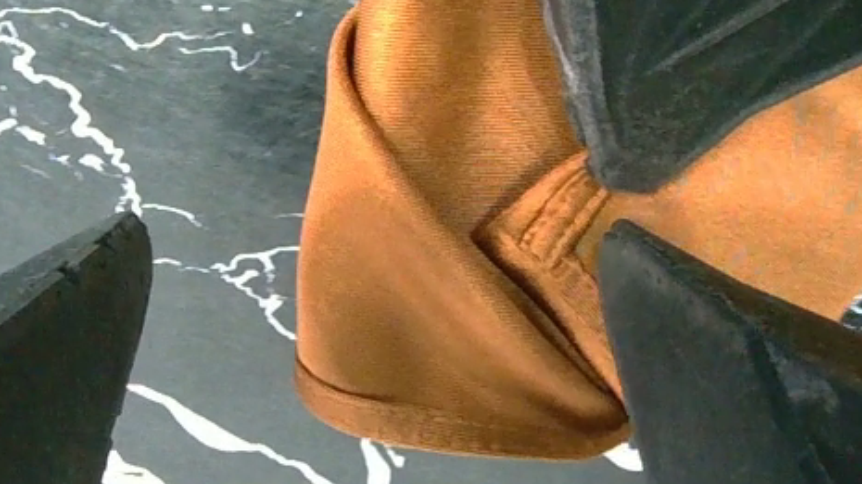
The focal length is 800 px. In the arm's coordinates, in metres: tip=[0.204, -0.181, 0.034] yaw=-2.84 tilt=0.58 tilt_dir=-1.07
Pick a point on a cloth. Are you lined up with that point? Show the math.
Cloth: at (460, 214)
Where the gripper would land: (371, 226)
Offset right in the image ≈ 0.016 m
Offset up in the image ≈ 0.000 m
Image right, in the arm's axes = (cos(yaw), sin(yaw)) = (cos(-2.84), sin(-2.84)) = (-0.955, -0.297)
Image up, in the arm's axes = (-sin(yaw), cos(yaw)) = (0.297, -0.955)
Move = offset right × image right + offset up × image up = 0.016 × (-0.955, -0.297) + 0.000 × (0.297, -0.955) = (-0.015, -0.005) m
Target = tip + move = (0.204, -0.181) + (-0.015, -0.005) = (0.189, -0.186) m
Distance to move = √((-0.015)² + (-0.005)²) = 0.016 m
Lined up (within 0.02 m)? 0.016 < 0.02, so yes
